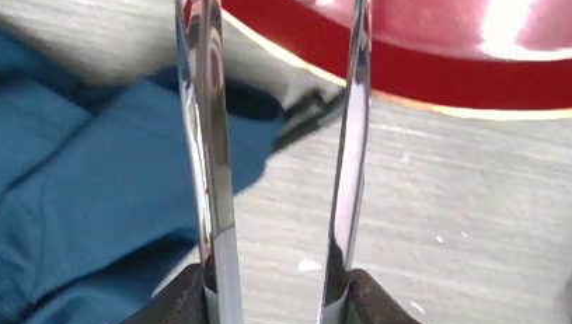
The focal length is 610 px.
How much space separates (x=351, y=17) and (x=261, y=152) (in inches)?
2.46

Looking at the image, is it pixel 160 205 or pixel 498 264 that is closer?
pixel 160 205

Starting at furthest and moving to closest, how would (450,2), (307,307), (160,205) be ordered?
(307,307) → (160,205) → (450,2)

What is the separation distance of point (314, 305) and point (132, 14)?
0.592ft

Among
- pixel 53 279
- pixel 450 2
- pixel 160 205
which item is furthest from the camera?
pixel 53 279

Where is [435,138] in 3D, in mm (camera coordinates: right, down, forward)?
(64, -10, 260)

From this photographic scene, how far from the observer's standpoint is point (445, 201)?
27.9 cm

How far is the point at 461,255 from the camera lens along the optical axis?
0.976ft

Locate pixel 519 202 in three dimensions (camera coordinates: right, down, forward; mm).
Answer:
(106, 19, 275)

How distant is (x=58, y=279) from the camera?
0.294 meters

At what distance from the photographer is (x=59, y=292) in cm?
30.1

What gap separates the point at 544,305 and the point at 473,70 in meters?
0.152

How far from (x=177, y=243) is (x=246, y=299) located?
64 millimetres

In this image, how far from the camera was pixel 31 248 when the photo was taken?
0.282 metres

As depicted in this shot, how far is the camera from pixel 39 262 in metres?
0.289

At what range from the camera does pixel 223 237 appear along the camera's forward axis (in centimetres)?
12.2

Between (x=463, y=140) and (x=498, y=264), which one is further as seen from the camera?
(x=498, y=264)

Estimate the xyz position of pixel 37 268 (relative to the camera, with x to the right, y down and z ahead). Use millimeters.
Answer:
(-121, 52, 292)

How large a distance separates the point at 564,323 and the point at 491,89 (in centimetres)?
16.6

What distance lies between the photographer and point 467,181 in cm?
27.1

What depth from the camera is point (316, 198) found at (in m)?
0.286

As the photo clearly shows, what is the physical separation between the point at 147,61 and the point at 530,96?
0.149 meters

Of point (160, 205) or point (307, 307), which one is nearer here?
point (160, 205)
